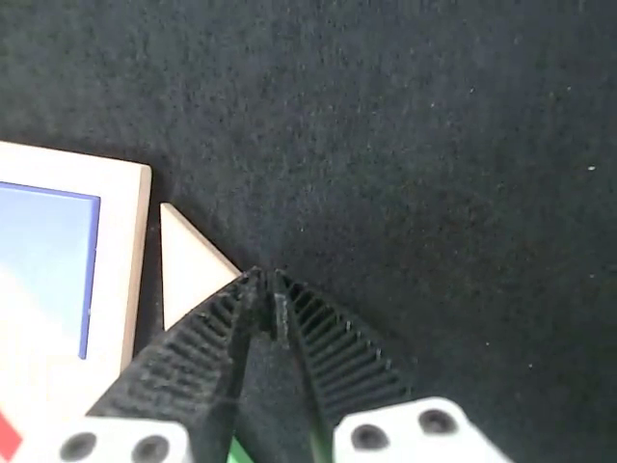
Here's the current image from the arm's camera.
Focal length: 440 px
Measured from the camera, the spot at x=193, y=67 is 0.128m away.
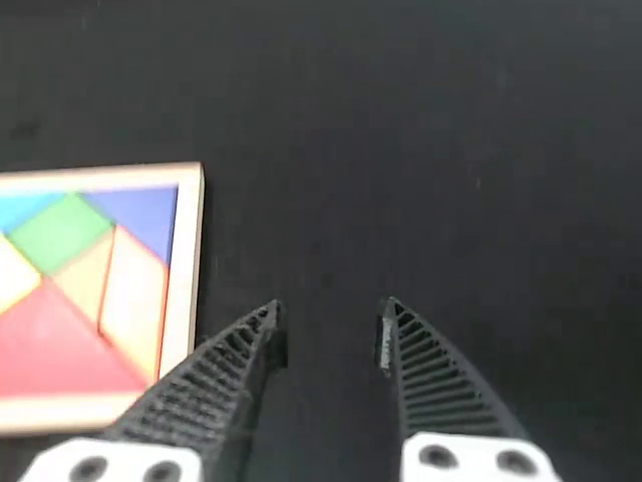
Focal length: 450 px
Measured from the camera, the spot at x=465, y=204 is 0.211m away.
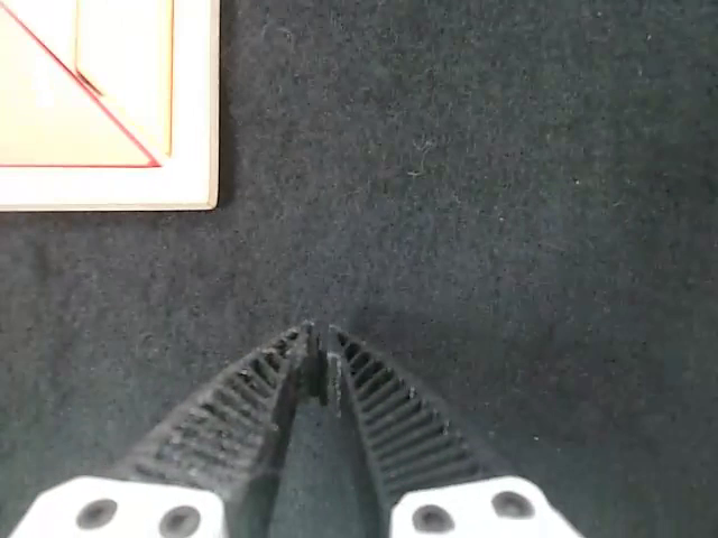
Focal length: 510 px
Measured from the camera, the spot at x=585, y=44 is 0.141m away.
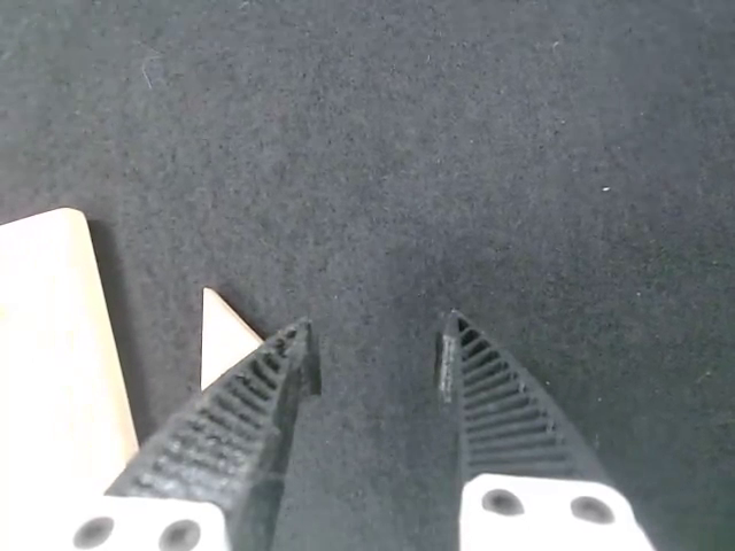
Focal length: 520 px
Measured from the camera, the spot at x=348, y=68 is 0.167m away.
